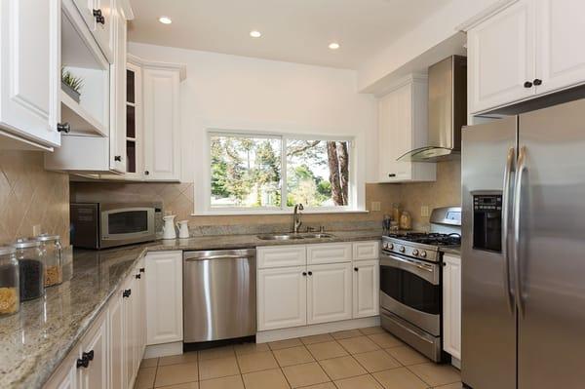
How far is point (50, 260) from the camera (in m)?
1.534
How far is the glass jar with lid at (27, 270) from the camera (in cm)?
135.3
